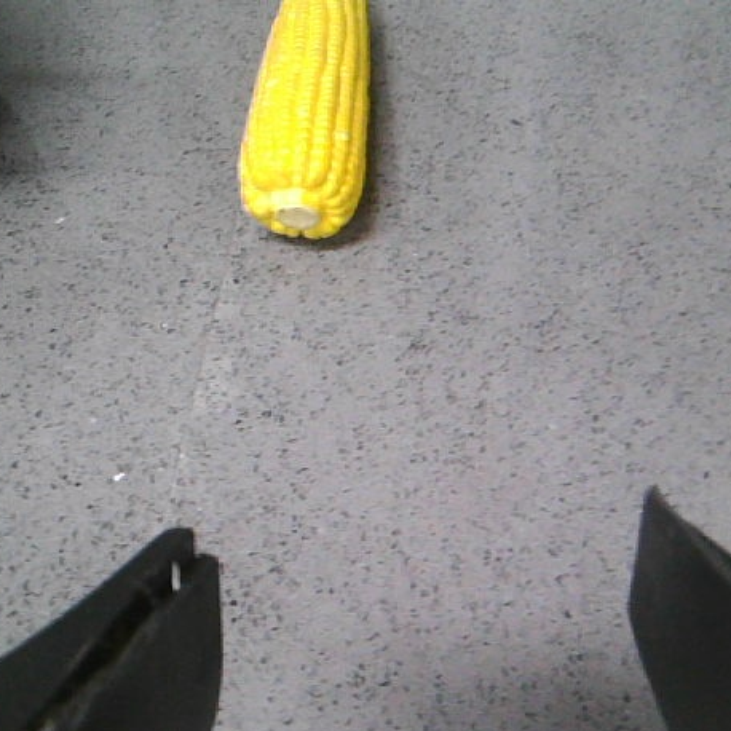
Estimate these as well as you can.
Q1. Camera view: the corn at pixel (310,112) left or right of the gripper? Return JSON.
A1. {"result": "left"}

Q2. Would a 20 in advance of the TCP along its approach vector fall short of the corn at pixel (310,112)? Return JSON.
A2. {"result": false}

